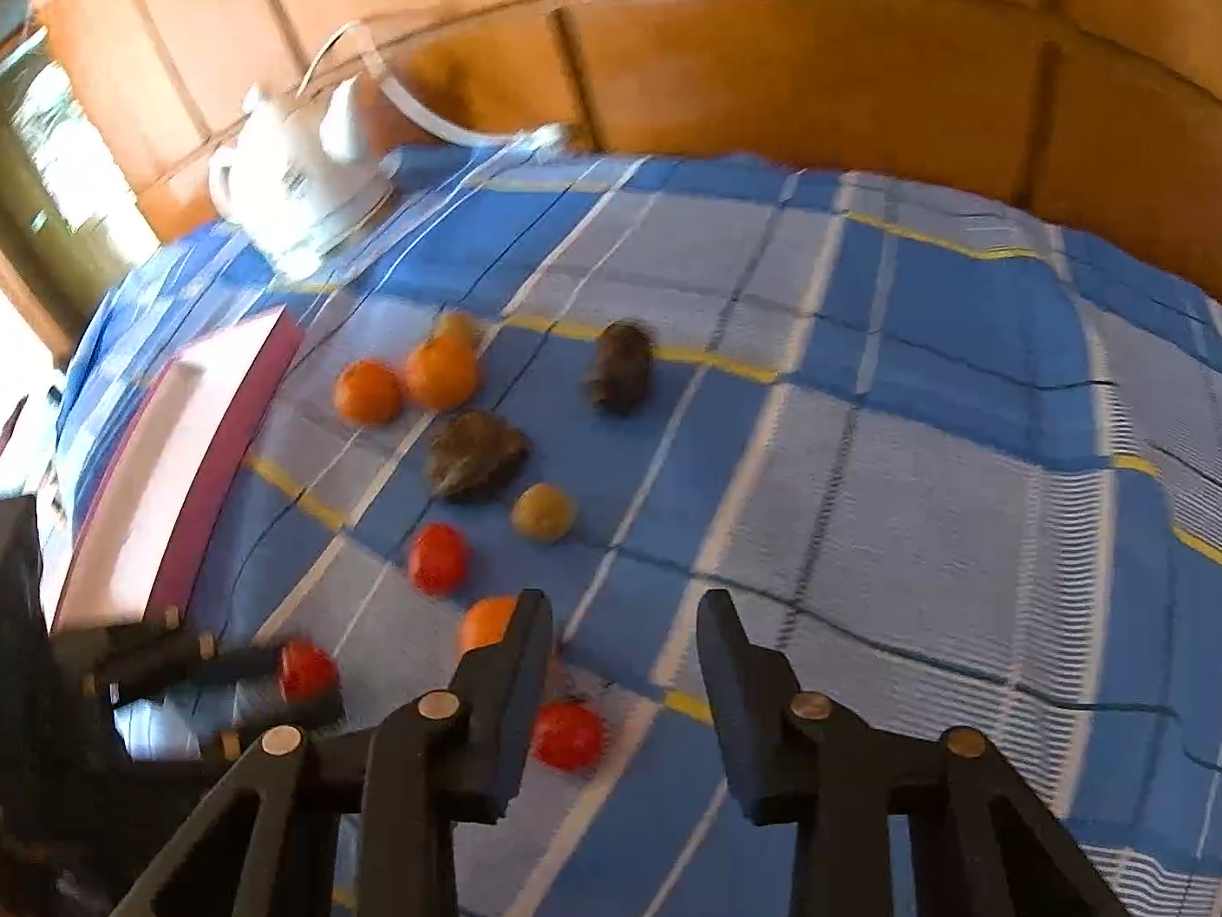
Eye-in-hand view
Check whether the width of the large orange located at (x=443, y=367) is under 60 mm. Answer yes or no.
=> Yes.
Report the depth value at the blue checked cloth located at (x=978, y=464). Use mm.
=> 199 mm.
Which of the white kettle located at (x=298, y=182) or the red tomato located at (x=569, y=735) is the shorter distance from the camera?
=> The red tomato.
